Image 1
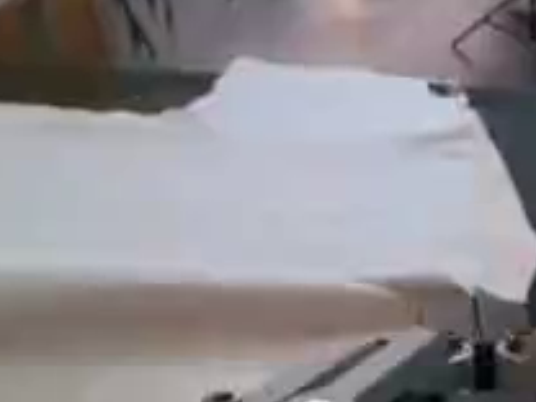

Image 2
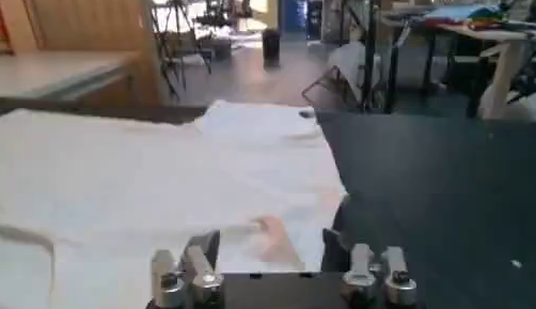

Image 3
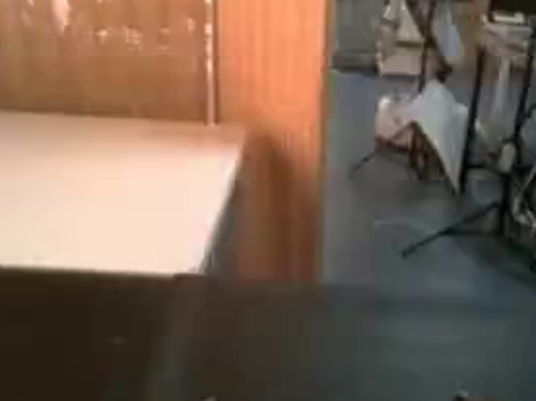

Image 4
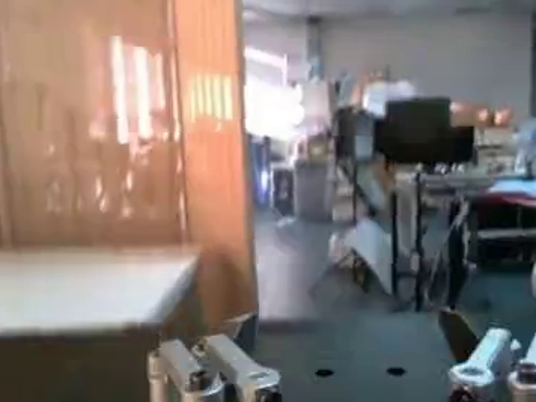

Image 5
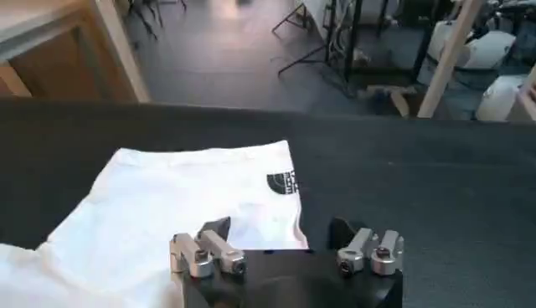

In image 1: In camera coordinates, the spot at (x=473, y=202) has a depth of 16.7 inches.
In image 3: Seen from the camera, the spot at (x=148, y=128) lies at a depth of 44.7 inches.
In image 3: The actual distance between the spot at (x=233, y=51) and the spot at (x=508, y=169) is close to 59.7 inches.
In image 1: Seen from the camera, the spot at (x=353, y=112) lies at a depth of 21.9 inches.
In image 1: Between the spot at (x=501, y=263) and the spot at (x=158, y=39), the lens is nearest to the spot at (x=501, y=263).
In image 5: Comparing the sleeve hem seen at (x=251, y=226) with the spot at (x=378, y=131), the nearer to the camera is the sleeve hem seen at (x=251, y=226).
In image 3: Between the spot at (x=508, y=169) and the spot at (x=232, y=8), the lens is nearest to the spot at (x=232, y=8).
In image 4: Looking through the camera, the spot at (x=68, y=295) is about 35.0 inches away.
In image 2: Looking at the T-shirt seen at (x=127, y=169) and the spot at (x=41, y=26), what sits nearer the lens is the T-shirt seen at (x=127, y=169).
